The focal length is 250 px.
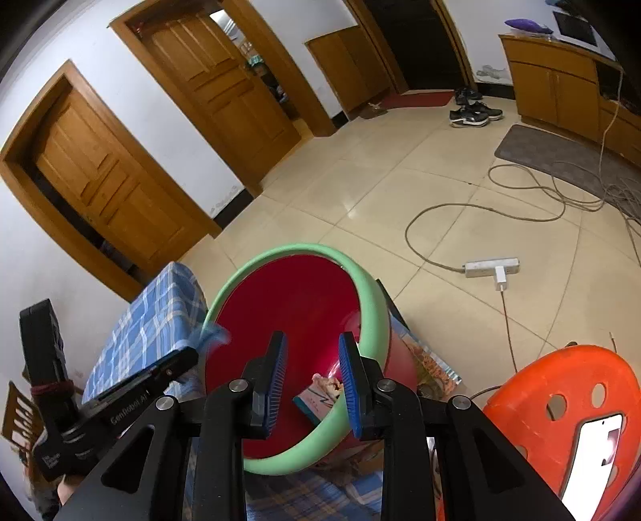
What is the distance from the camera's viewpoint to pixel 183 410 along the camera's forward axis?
0.067 m

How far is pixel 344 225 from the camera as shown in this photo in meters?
1.138

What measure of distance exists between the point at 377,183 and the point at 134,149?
1.643 m

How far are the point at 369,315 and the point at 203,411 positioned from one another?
0.437 ft

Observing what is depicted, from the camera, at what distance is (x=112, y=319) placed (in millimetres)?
1548

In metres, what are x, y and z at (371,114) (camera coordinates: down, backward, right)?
(-1.406, -1.819, 0.499)

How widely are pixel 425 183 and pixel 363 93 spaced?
159.6 centimetres

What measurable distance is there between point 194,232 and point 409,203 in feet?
5.655

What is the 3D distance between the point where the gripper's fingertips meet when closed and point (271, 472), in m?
0.118

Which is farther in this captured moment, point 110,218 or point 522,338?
point 110,218

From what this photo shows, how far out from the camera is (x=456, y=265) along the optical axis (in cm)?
72.8

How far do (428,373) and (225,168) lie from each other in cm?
182.7

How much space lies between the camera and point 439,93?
1.599 m

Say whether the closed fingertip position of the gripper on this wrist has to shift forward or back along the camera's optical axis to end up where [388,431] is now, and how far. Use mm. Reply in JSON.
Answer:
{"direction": "back", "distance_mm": 70}

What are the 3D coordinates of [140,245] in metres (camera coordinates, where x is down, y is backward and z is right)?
(-0.263, -1.817, -1.564)

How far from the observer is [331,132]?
198.4 centimetres

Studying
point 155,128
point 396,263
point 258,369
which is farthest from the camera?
point 155,128

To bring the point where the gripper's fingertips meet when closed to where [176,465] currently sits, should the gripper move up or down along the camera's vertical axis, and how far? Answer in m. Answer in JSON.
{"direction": "down", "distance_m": 0.019}

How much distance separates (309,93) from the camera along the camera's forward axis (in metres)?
1.708

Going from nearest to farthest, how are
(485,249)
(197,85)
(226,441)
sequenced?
1. (226,441)
2. (485,249)
3. (197,85)

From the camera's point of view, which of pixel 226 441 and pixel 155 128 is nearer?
pixel 226 441

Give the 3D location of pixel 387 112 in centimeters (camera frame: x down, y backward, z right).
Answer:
(-140.5, -175.8, 63.2)

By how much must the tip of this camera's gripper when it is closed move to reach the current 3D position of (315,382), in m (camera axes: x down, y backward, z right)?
(0.147, -0.266, 0.000)

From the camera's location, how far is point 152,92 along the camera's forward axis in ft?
3.486

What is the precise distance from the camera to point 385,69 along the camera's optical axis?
1823 millimetres

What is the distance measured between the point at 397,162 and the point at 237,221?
1210 mm
